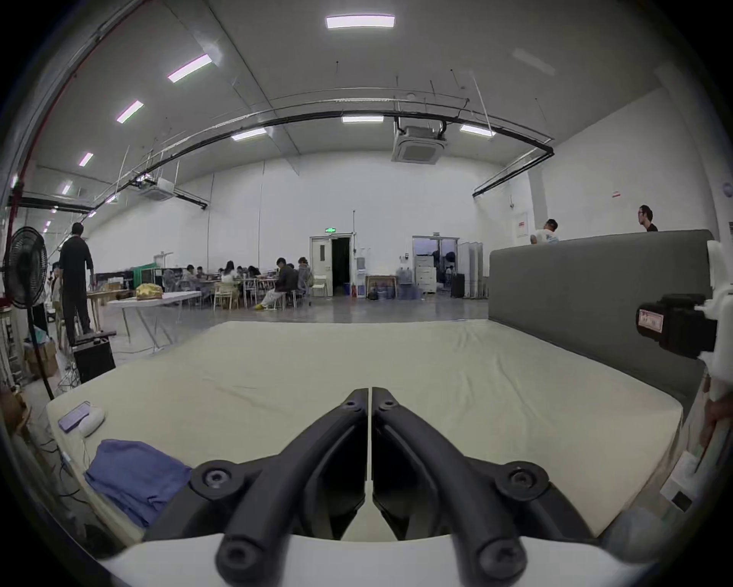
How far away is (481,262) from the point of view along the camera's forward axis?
6266mm

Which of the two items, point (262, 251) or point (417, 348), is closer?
point (417, 348)

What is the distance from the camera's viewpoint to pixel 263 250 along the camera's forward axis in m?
7.107

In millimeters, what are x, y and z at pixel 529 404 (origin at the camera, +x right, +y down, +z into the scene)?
(438, 298, 428)

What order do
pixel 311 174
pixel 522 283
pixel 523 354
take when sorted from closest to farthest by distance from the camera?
pixel 523 354 < pixel 522 283 < pixel 311 174

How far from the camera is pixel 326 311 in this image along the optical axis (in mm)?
4955

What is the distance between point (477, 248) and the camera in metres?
6.190

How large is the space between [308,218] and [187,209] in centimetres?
583.2

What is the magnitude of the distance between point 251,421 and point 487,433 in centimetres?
54.7

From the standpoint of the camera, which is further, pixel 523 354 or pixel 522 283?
pixel 522 283

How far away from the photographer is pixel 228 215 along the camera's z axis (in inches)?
272.32

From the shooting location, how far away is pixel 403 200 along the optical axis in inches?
275.79

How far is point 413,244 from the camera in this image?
7.235 metres

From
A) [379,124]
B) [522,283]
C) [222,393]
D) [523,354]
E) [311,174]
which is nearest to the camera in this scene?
[222,393]

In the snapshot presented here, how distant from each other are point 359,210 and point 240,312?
489.7 centimetres

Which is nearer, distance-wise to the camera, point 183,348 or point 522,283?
point 183,348

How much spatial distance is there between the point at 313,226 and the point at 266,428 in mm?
7342

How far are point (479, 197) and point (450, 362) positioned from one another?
326.58 inches

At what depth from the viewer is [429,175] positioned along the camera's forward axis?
688.0 centimetres

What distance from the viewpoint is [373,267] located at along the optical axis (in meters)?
7.238

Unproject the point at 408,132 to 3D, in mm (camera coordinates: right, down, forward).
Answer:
(767, -2999, 3255)

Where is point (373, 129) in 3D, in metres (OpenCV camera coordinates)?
(0.196, -5.070, 5.451)

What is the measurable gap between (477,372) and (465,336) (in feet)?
1.490
